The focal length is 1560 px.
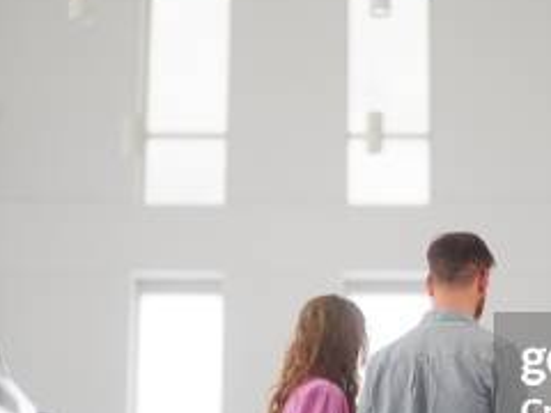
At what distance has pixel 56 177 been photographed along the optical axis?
12.1 metres

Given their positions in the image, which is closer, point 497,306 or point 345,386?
point 345,386

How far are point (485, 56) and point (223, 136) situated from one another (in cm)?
215

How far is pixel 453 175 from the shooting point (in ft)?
39.3

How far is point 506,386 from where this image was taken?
10.8 ft

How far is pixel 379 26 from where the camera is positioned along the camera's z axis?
1247 cm

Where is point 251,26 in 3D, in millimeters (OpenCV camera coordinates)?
(-186, -1412, 12288)

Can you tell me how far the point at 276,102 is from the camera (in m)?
12.1

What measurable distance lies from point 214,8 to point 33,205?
216 centimetres

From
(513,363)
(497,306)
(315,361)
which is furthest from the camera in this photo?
(497,306)

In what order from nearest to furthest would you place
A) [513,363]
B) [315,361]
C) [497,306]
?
[513,363]
[315,361]
[497,306]

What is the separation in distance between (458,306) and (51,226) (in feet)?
28.6

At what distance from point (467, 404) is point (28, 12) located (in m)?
9.69

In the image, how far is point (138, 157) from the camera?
12.1 metres

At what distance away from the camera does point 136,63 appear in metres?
12.3

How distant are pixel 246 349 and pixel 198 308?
0.62 metres

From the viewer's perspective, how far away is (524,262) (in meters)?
11.6

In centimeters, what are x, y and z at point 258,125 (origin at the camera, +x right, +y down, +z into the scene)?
(-13, -63, 1207)

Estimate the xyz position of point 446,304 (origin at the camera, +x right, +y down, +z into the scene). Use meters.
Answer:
(0.38, 0.22, 3.44)

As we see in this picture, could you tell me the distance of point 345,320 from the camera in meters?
4.05

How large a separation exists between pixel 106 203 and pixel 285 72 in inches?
67.6

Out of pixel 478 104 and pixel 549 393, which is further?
pixel 478 104

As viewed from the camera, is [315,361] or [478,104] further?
[478,104]
